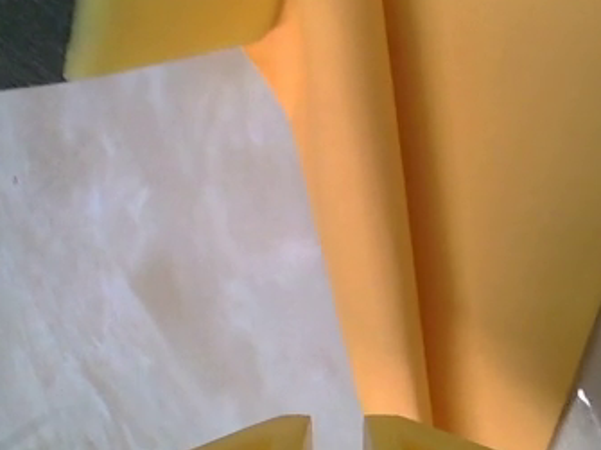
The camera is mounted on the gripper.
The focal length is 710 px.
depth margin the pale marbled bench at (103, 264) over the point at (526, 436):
4.3 inches
